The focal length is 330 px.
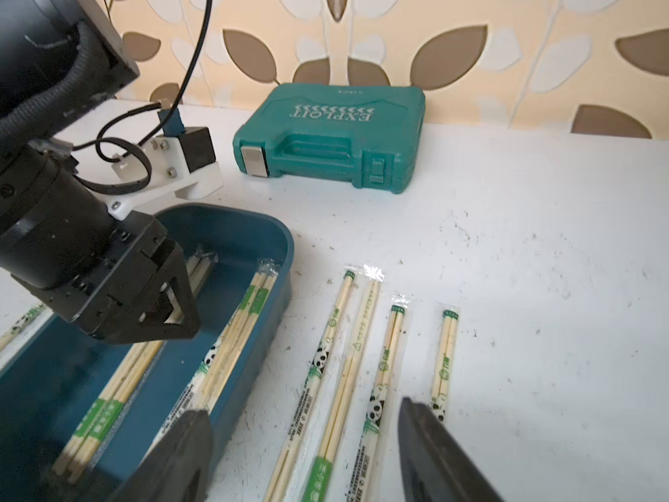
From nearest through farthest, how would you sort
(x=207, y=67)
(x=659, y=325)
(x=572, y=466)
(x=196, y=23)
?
(x=572, y=466)
(x=659, y=325)
(x=196, y=23)
(x=207, y=67)

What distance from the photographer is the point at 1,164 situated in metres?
0.137

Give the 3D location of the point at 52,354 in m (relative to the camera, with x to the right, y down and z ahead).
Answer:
(-0.228, 0.078, 0.248)

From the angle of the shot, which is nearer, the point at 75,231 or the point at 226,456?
the point at 75,231

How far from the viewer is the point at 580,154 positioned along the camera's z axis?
0.471 m

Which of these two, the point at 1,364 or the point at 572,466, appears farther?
the point at 1,364

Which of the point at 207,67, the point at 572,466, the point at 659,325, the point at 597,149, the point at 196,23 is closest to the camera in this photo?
the point at 572,466

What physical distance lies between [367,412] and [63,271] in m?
0.221

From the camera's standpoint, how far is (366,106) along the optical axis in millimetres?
482

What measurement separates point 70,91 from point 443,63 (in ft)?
1.698

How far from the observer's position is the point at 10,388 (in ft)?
0.720

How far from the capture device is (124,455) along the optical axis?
0.785ft

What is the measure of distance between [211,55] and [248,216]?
461mm

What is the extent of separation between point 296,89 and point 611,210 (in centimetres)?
43.8

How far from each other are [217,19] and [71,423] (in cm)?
60.6

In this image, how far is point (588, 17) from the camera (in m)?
0.440

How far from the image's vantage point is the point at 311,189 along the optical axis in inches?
17.60

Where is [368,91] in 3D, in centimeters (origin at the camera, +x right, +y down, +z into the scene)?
(5.0, -22.9, 51.4)

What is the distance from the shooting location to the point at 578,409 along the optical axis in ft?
0.863

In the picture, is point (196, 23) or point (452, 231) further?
point (196, 23)

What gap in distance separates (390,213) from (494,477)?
0.835 ft

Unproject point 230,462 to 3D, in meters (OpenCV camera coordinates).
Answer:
(-0.076, 0.142, 0.239)

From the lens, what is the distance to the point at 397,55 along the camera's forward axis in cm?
52.8
